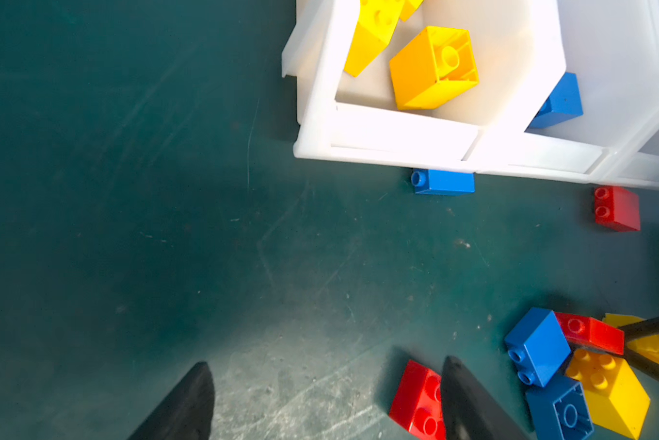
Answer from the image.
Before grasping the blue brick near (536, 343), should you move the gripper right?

yep

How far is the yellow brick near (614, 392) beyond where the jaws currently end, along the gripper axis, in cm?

The yellow brick near (614, 392): 7.1 centimeters.

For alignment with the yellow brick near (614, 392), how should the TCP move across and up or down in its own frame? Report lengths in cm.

The sideways and vertical offset from the gripper's axis to the yellow brick near (614, 392) is 19.5 centimeters to the right and 12.9 centimeters down.

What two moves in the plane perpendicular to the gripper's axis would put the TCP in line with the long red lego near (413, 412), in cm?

Move the gripper 4.8 centimeters to the right and 9.5 centimeters down.

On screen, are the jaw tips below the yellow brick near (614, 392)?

Nope.

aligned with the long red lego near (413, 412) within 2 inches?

nope

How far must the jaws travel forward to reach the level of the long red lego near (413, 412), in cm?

Approx. 4.2 centimeters.

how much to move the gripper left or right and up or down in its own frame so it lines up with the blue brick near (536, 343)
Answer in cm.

The alignment correction needed for the blue brick near (536, 343) in the tool frame is 14.2 centimeters to the right and 10.2 centimeters down.

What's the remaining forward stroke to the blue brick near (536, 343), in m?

0.085 meters forward.

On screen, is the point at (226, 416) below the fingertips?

Yep.

